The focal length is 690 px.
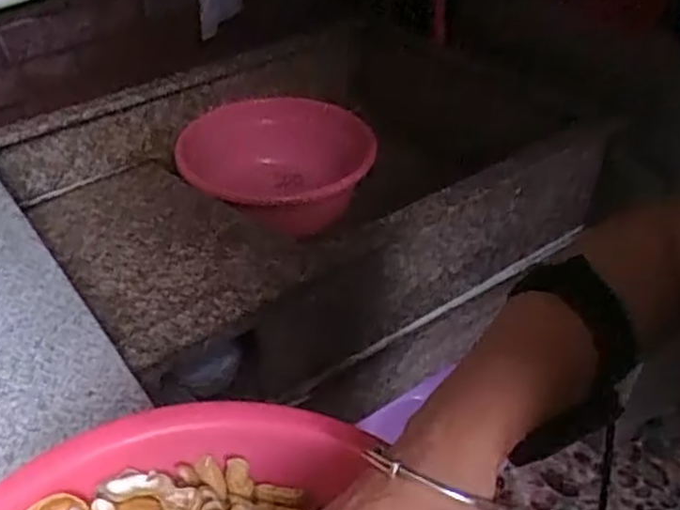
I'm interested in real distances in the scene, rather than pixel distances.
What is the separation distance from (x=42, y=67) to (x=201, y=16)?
286mm

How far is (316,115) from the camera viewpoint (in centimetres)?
127.0

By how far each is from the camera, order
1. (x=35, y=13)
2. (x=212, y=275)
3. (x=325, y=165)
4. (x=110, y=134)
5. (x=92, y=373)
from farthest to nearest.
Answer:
(x=325, y=165)
(x=110, y=134)
(x=35, y=13)
(x=212, y=275)
(x=92, y=373)

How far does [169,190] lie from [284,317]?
1.149ft

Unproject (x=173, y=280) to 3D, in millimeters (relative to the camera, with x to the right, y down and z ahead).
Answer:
(-213, 32, 858)

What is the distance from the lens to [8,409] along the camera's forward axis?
1.422ft

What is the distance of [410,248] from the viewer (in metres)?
0.955

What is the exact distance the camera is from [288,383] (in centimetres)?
98.7

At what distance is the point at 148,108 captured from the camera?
117.5 cm

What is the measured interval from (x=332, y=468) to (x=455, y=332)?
0.816 metres

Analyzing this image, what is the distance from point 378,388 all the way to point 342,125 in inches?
19.18

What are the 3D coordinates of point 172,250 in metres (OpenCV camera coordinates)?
(-0.233, -0.007, 0.934)

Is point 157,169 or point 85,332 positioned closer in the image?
point 85,332

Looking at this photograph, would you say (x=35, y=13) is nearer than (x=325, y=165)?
Yes

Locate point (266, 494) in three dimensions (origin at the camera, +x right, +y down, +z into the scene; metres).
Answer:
(-0.037, 0.120, 0.344)

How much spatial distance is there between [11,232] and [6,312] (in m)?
0.098

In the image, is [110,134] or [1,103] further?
[110,134]

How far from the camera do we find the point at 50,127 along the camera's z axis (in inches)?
41.25

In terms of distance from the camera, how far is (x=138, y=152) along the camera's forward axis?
1209 millimetres

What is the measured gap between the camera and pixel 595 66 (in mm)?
1248

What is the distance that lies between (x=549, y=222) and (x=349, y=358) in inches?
17.20

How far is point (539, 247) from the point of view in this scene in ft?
4.015

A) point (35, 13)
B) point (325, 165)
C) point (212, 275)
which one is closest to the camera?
point (212, 275)
